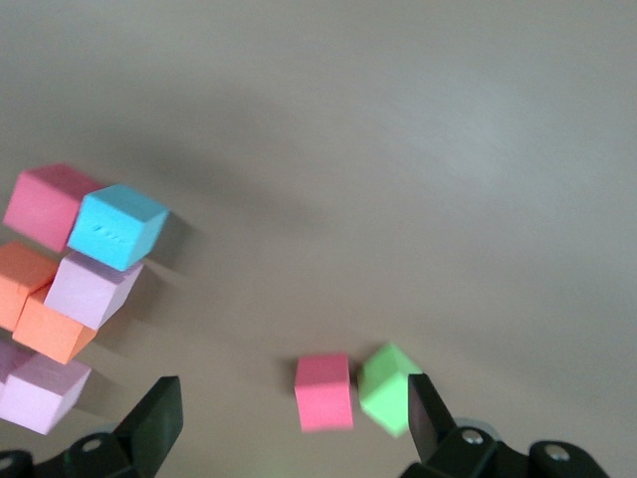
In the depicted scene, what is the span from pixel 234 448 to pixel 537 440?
40.9 cm

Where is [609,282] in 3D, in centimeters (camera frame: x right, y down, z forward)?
(33.1, 4.8, 43.7)

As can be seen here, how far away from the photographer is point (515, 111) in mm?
384

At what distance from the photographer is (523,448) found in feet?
1.683

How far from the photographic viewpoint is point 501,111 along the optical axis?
385mm

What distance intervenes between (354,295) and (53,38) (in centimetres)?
40.8

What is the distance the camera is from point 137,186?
41.9 centimetres

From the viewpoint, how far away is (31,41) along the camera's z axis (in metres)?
0.377

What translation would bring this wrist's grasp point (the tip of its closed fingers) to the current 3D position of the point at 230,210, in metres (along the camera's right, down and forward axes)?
(-0.089, -0.093, 0.260)

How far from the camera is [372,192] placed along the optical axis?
16.26 inches

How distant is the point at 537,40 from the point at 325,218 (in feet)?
0.881

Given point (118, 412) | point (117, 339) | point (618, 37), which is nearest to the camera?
point (618, 37)

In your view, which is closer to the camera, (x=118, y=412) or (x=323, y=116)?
(x=323, y=116)

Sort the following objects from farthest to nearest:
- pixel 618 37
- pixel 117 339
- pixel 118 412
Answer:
1. pixel 118 412
2. pixel 117 339
3. pixel 618 37

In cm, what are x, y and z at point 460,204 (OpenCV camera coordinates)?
(15.0, -3.9, 41.4)

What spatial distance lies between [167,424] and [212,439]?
17.60 inches

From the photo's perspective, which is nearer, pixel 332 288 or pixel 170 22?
pixel 170 22

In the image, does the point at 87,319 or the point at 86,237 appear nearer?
the point at 86,237

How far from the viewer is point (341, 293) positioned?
17.71 inches

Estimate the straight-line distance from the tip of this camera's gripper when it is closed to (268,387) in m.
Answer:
0.358

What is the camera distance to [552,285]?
44.0cm

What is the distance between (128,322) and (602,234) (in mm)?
558

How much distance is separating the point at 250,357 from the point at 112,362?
0.178 m

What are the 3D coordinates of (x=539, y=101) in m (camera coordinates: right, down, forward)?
(0.218, -0.139, 0.381)

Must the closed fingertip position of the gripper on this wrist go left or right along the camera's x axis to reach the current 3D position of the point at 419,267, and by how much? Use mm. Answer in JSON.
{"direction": "right", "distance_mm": 123}

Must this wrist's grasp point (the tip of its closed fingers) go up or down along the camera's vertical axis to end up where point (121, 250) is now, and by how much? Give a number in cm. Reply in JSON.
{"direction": "up", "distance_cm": 5.0}

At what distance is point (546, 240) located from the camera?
1.392ft
